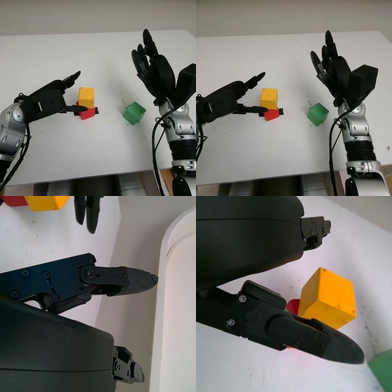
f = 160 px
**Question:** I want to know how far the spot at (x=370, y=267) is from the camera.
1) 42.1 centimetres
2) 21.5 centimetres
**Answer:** 1

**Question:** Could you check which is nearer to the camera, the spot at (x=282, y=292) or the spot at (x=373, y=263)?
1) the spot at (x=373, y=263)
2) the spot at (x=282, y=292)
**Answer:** 2

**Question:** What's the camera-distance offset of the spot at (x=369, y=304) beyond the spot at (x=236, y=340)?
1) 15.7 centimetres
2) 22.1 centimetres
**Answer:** 1

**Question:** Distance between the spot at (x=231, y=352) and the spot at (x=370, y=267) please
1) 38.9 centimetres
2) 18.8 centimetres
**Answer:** 1

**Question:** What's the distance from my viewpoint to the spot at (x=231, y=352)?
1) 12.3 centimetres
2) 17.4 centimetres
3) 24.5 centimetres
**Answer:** 2

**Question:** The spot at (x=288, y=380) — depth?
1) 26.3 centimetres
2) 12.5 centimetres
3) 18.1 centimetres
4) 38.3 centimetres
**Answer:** 3

